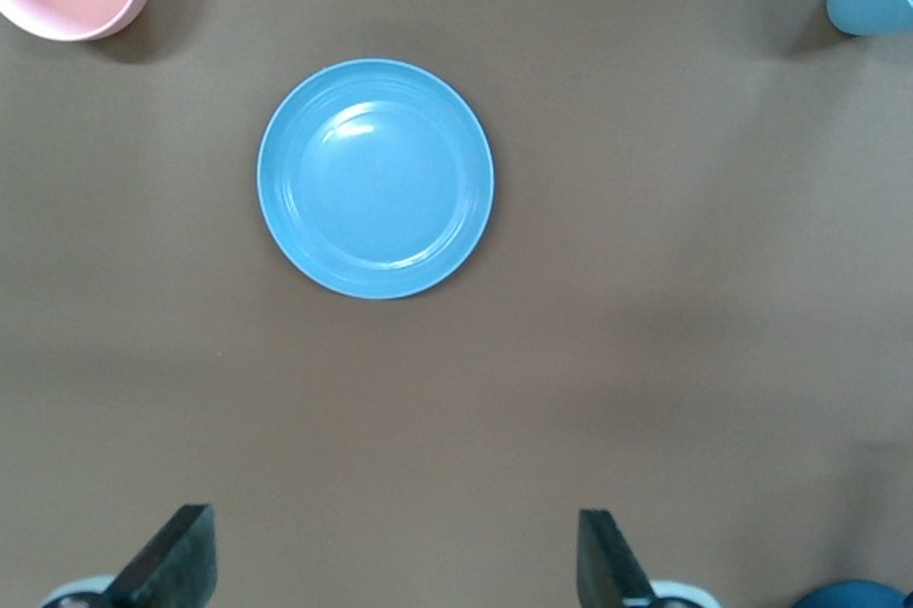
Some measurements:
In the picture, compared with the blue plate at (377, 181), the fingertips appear lower.
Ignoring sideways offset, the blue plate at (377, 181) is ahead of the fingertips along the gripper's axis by 38.5cm.
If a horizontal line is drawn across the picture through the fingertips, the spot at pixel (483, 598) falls below it.
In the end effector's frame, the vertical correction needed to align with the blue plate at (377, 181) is 11.8cm up.
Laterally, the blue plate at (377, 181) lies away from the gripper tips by 4.2cm to the left.
